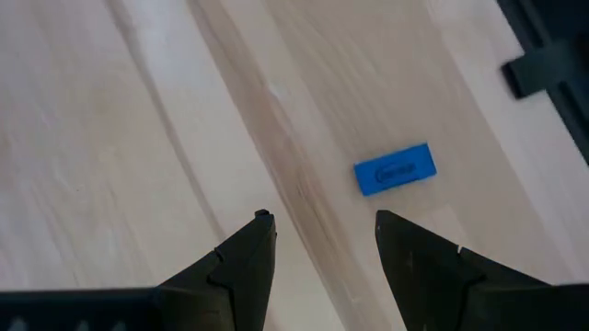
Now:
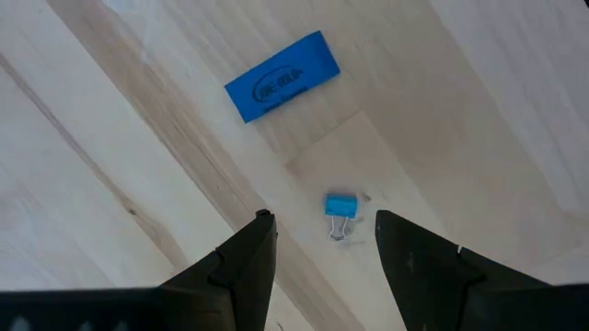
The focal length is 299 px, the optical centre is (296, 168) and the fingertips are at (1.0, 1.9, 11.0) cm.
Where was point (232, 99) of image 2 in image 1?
[358, 176]
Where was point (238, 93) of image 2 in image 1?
[362, 172]
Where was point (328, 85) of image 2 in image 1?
[426, 182]
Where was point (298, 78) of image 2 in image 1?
[412, 172]
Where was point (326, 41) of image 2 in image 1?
[430, 151]
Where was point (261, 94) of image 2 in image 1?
[382, 177]
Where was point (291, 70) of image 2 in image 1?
[408, 165]
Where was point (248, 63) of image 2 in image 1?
[372, 153]
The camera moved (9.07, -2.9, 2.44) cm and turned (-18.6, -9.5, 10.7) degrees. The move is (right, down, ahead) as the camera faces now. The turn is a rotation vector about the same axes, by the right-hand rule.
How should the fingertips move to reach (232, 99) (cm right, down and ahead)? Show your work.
Match in image 1: (358, 176)
Lens distortion: small
Without the rotation = (358, 176) rotated by (18.6, 9.5, -10.7) degrees = (408, 56)
Parallax in x = 408 − 232 = 176 px
Pixels from centre = 408 − 296 = 112 px
Depth = (focal length × move right − pixels from centre × move ahead) ÷ parallax = (299 × 9.07 − 112 × 2.44) ÷ 176 = (2711.93 − 273.28) ÷ 176 = 2438.65 ÷ 176 = 13.9 cm
Right of the camera = (x − centre x) × depth ÷ focal length = (232 − 296) × 13.9 ÷ 299 = -3.0 cm
Down from the camera = (y − centre y) × depth ÷ focal length = (99 − 168) × 13.9 ÷ 299 = -3.2 cm
Offset = (right, down, depth) − fingertips = (-3.0, -3.2, 13.9) − (1.0, 1.9, 11.0) = (-4.0, -5.1, 2.9) cm
Between the fingers? no
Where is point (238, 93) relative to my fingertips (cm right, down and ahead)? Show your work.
Match in image 1: (362, 172)
Lens distortion: small
Without the rotation = (362, 172) rotated by (18.6, 9.5, -10.7) degrees = (412, 50)
Parallax in x = 412 − 238 = 174 px
Pixels from centre = 412 − 296 = 116 px
Depth = (focal length × move right − pixels from centre × move ahead) ÷ parallax = (299 × 9.07 − 116 × 2.44) ÷ 174 = (2711.93 − 283.04) ÷ 174 = 2428.89 ÷ 174 = 14.0 cm
Right of the camera = (x − centre x) × depth ÷ focal length = (238 − 296) × 14.0 ÷ 299 = -2.7 cm
Down from the camera = (y − centre y) × depth ÷ focal length = (93 − 168) × 14.0 ÷ 299 = -3.5 cm
Offset = (right, down, depth) − fingertips = (-2.7, -3.5, 14.0) − (1.0, 1.9, 11.0) = (-3.7, -5.4, 3.0) cm
Between the fingers? no
